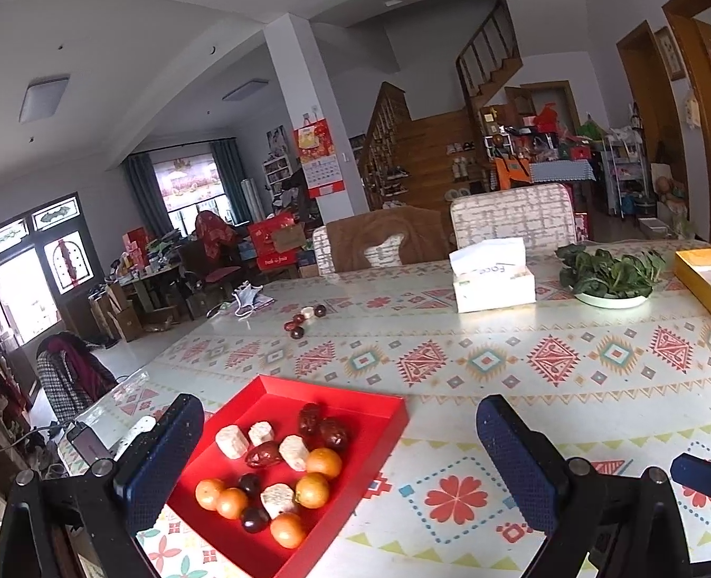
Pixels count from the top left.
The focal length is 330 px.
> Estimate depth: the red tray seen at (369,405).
0.36 m
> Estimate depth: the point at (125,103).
3.12 m
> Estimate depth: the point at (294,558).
0.17 m
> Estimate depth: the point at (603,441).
0.21 m
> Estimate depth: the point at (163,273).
3.58 m
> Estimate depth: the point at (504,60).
3.49 m
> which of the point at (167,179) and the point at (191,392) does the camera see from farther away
the point at (167,179)
